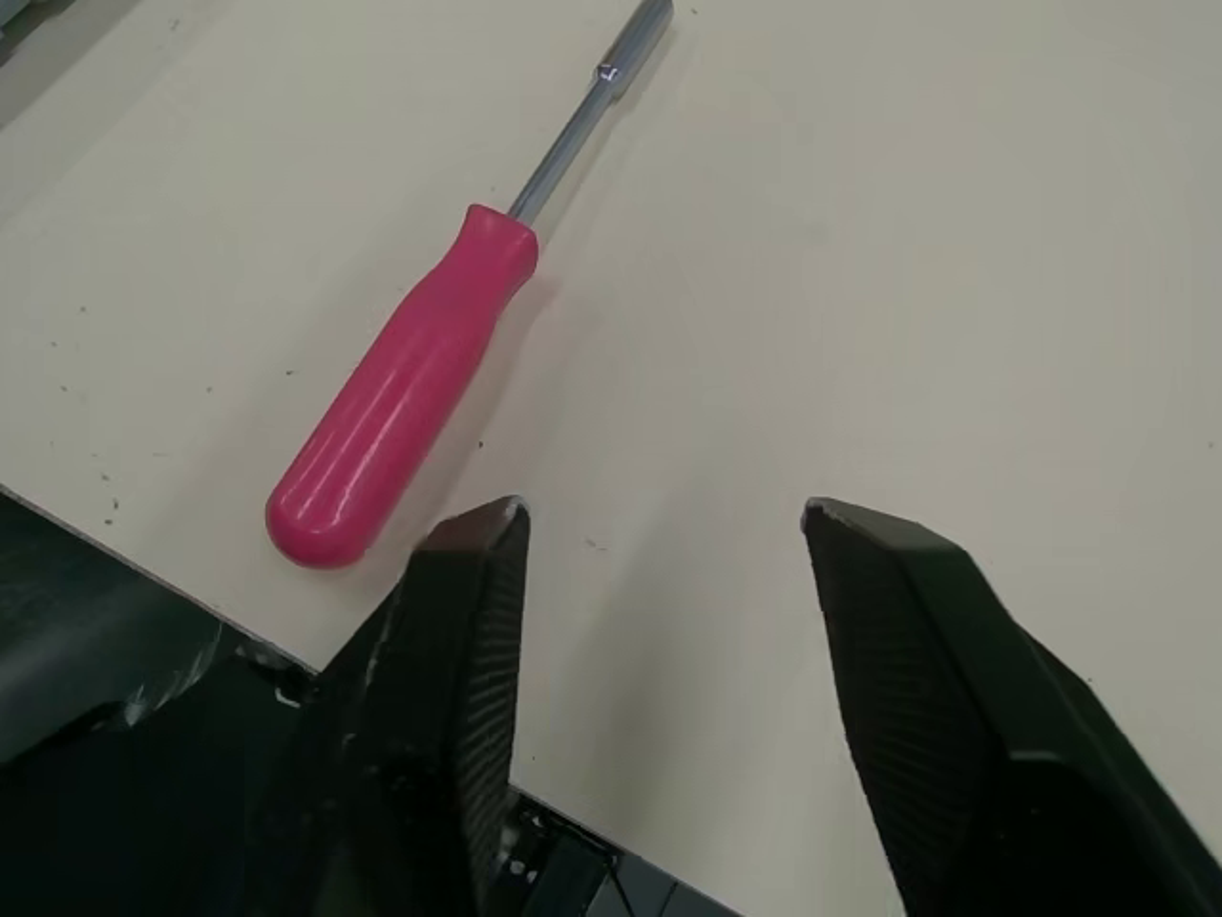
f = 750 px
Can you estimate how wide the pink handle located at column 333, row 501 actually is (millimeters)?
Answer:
Around 20 millimeters, I'd say.
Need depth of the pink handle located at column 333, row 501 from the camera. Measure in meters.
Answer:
Somewhere near 0.136 meters.
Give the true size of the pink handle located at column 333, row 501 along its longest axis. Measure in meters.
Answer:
Maybe 0.082 meters.
